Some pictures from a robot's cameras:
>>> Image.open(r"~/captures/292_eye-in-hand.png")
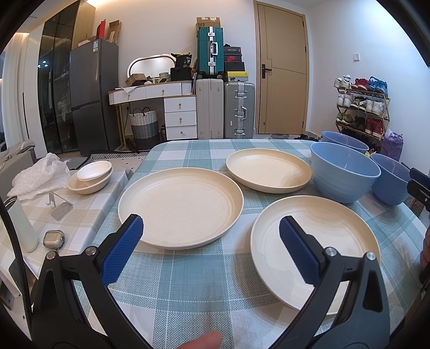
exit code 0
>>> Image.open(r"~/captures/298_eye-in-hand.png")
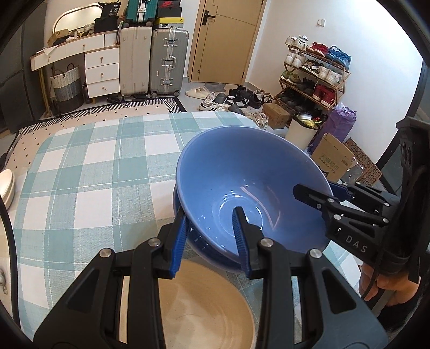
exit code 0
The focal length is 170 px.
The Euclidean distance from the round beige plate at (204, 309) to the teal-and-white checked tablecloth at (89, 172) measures 375 mm.
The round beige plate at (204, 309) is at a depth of 179 mm.
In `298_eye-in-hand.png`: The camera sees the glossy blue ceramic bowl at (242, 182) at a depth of 224 mm.
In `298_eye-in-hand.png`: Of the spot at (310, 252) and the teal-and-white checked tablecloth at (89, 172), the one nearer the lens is the spot at (310, 252).
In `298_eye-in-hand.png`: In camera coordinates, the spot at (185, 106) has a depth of 1747 mm.
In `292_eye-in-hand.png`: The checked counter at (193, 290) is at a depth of 164 mm.
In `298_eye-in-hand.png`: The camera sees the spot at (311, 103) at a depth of 1647 mm.
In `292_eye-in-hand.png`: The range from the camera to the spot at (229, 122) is 2024 mm.
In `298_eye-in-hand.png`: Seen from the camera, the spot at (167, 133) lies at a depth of 475 mm.
